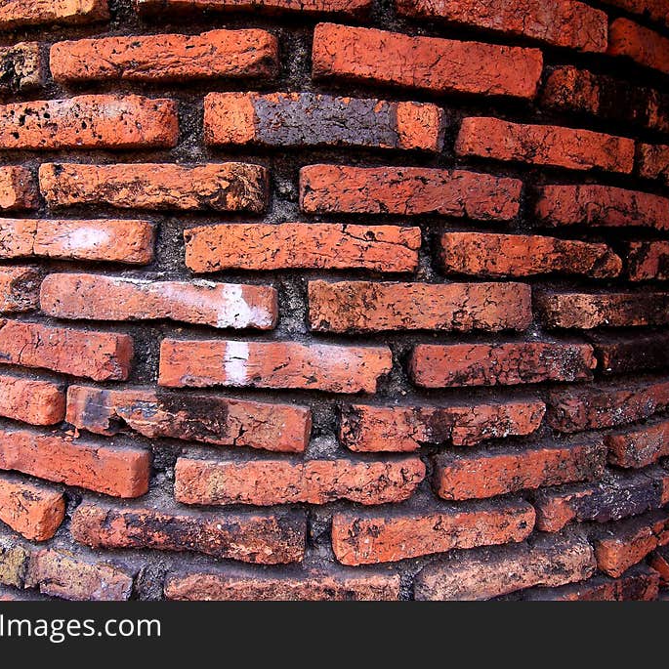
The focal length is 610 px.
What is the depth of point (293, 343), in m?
0.526
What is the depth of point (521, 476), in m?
0.564
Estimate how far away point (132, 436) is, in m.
0.551
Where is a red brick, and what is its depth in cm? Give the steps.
Position in the image: (295, 480)
Edges: (176, 482), (422, 479)
Size in the image = √((422 - 176)² + (482 - 479)²) = 246 px
Actual size ≈ 21.5 cm
Depth = focal length × actual size / size in the image = 610 × 21.5 / 246 = 53.3 cm
